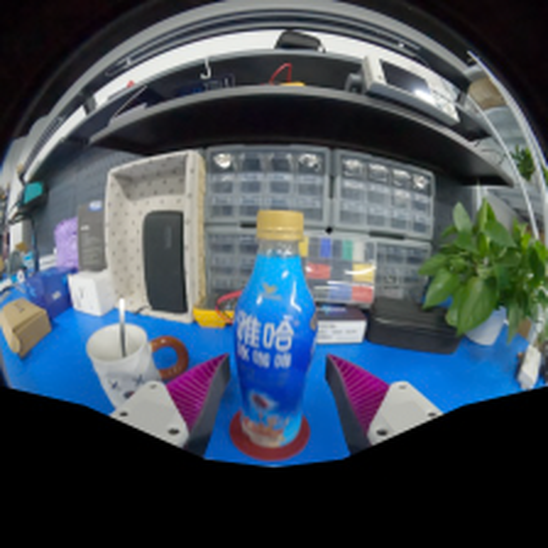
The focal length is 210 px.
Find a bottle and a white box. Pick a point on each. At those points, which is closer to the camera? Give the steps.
Bottle: pixel (275, 329), depth ≈ 12.2 cm
White box: pixel (94, 294), depth ≈ 36.6 cm
Depths: 12.2 < 36.6
Answer: bottle
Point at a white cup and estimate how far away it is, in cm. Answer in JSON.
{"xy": [118, 375], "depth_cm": 14.4}
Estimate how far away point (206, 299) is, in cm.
45.0
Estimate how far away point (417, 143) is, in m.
0.348
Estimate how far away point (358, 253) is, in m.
0.410
